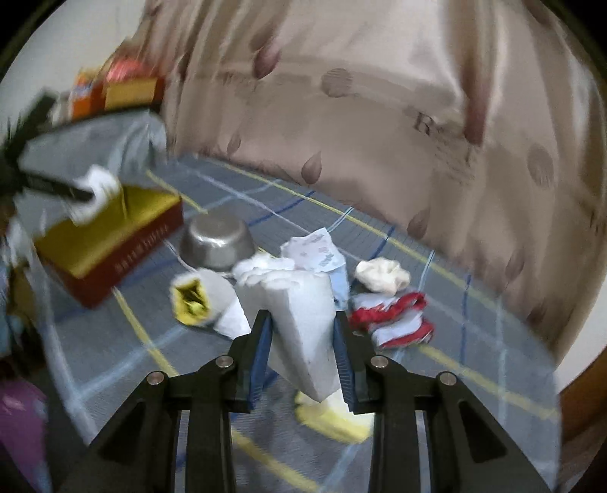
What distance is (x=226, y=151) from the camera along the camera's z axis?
26.64 inches

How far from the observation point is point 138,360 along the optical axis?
0.172m

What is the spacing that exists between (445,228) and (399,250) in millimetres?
119

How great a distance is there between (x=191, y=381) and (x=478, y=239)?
54.0cm

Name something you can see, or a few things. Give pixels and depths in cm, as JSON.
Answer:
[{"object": "white sock", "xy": [303, 334], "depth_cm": 10.2}, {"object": "red-and-white sock", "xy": [394, 318], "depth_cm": 26.6}]

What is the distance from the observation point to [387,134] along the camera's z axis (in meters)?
0.419

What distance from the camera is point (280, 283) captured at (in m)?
0.106

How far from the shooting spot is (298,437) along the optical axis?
15.8cm

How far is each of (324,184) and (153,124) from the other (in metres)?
0.847

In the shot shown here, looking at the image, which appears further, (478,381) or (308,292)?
(478,381)

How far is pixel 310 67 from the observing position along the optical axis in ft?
1.385

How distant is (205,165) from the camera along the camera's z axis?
0.625m

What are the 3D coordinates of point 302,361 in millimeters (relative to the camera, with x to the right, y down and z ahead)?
(0, 50, 105)

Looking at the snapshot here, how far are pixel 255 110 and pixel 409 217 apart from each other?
0.499 metres

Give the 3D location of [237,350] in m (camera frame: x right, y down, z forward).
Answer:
(-0.025, 0.036, 0.085)

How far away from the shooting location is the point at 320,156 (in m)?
0.527

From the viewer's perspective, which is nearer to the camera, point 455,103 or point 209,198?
point 455,103

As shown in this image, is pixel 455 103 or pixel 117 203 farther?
pixel 117 203
